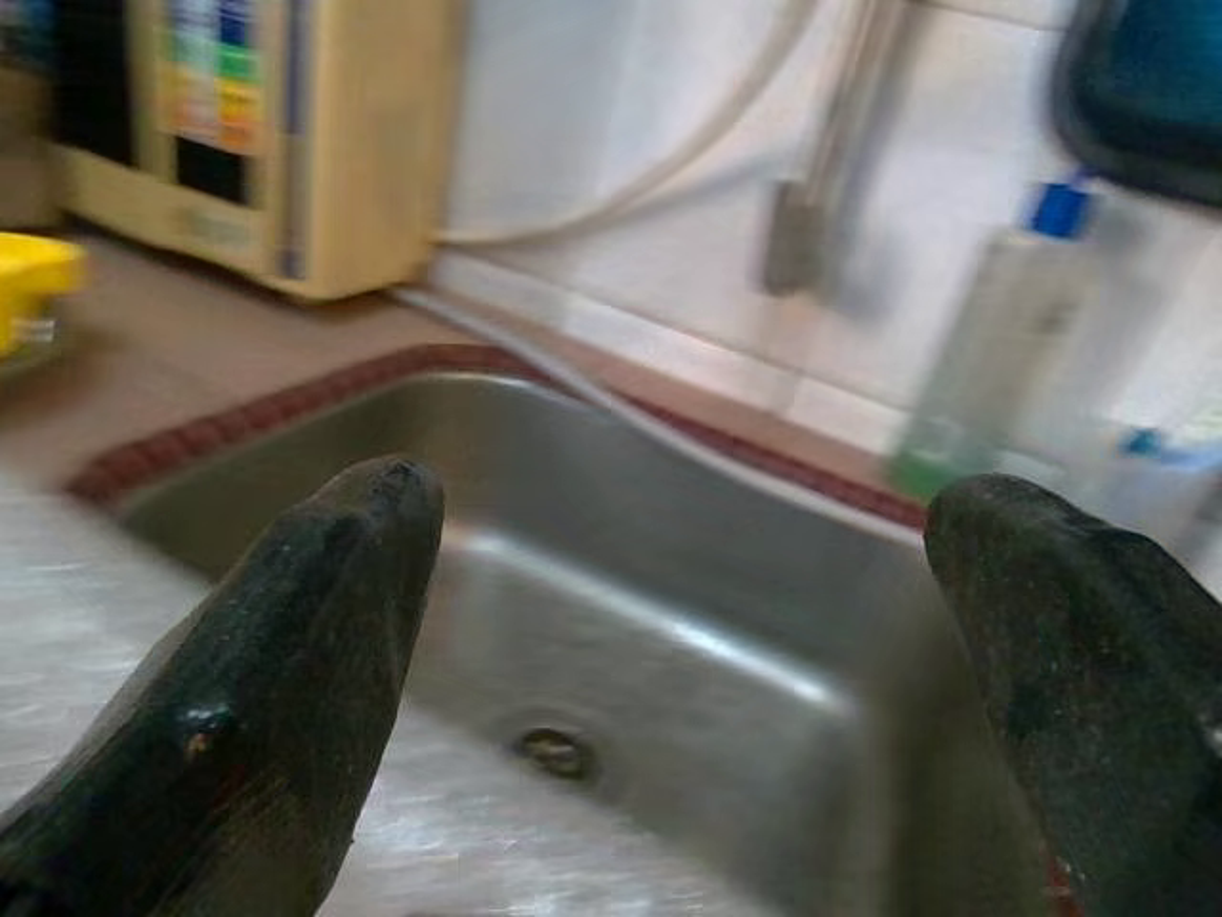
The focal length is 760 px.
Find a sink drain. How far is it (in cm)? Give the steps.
Location: (552, 749)
Endpoints: (528, 732), (593, 774)
Size in the image = √((593 - 528)² + (774 - 732)²) = 77 px
Real size ≈ 4.7 cm
Distance = focal length · real size / size in the image = 760 · 4.7 / 77 = 46.4 cm
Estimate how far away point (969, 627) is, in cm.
9.0
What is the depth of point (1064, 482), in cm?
45.7
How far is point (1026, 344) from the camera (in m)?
0.419
